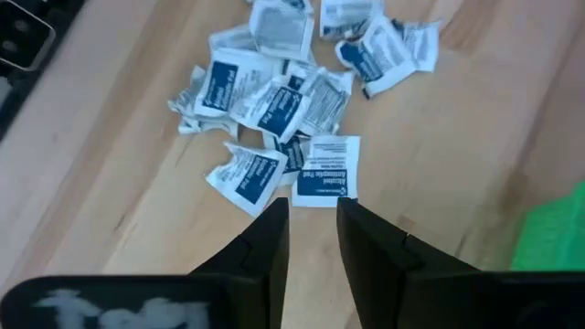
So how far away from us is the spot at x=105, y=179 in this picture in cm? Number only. 25.9
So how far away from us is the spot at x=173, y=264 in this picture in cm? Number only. 24.2
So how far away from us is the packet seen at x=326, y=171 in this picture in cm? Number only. 21.9
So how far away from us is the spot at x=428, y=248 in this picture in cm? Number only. 7.2
